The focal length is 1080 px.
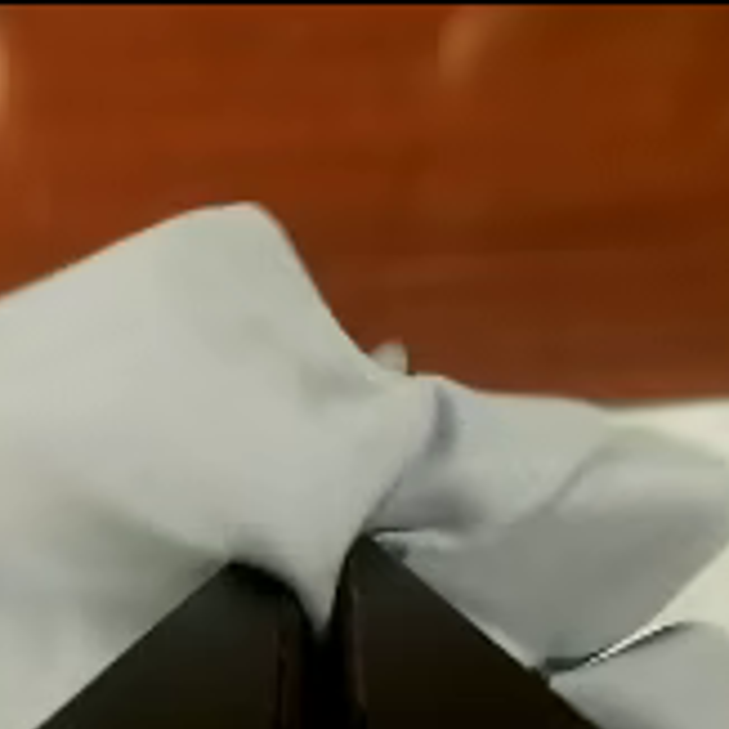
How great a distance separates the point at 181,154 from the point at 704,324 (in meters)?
0.351

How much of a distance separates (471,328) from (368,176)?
0.386 feet

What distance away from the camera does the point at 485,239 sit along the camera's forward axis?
69.6cm

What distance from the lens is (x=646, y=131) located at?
695 millimetres

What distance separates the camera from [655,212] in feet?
2.291

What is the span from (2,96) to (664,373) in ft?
1.487

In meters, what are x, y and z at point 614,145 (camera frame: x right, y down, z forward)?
(0.159, -0.140, 0.694)

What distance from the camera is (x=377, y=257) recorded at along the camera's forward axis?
27.28 inches

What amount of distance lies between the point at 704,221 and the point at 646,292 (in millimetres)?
62

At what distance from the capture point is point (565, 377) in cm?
69.9

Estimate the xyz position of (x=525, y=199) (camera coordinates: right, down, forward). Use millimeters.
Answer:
(103, -106, 695)

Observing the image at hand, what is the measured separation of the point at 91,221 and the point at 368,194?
0.577ft

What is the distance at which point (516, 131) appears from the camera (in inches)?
27.21

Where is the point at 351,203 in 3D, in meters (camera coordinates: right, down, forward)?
(-0.009, -0.103, 0.690)

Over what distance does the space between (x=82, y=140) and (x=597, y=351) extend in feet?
1.153

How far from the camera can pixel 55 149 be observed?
0.666 metres

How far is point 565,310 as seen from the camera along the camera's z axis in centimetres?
69.1

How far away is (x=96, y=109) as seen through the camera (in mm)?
667
